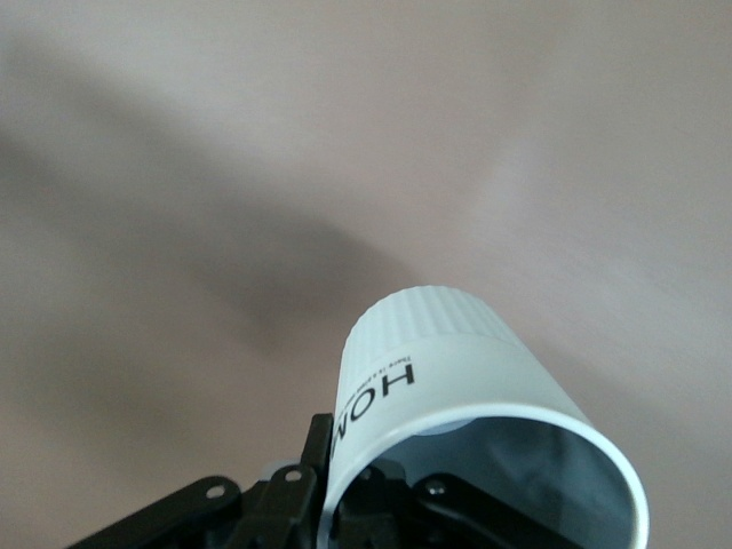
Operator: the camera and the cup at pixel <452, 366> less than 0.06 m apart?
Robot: no
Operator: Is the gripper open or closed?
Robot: Closed on the cup's wall
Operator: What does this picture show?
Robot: A white cup with black lettering is tilted on its side in a black gripper, in front of a plain, blurry beige surface with soft shadows.
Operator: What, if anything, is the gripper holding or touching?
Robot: It is holding a white cup by its rim, with one finger inside and one outside.
